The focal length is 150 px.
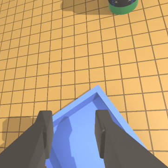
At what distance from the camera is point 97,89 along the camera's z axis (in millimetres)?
176

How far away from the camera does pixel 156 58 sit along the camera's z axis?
0.20 m

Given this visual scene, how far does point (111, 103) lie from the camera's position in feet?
0.55

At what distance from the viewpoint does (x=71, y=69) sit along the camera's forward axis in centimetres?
22.2

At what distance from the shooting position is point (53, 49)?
0.795ft

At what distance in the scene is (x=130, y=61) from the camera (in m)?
0.20

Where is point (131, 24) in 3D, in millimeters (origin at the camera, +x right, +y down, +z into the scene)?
(70, -89, 224)

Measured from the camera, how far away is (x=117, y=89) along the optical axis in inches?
7.73

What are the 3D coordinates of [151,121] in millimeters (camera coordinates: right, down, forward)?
(77, 43, 176)

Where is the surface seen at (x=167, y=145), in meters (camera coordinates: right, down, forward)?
(0.088, 0.066, 0.165)

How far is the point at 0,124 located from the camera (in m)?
0.22

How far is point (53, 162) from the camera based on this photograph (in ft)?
0.55
